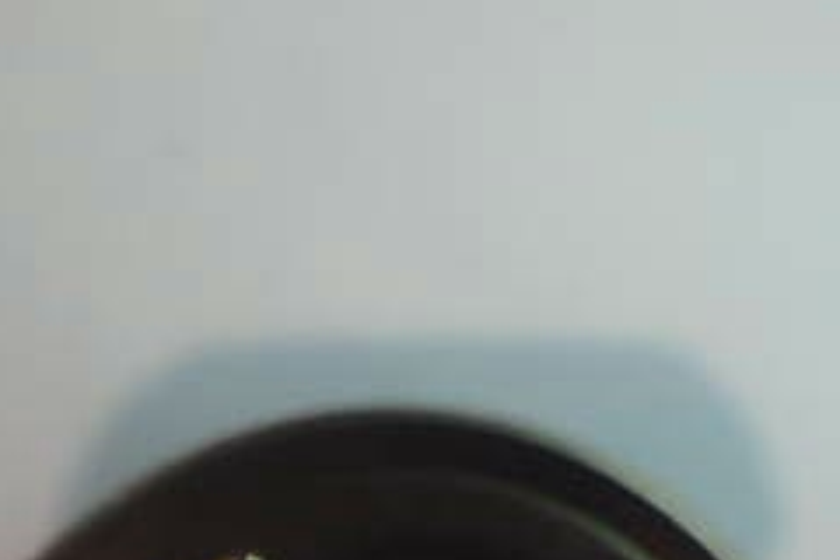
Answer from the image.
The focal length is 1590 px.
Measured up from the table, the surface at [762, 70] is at 0.000 m.
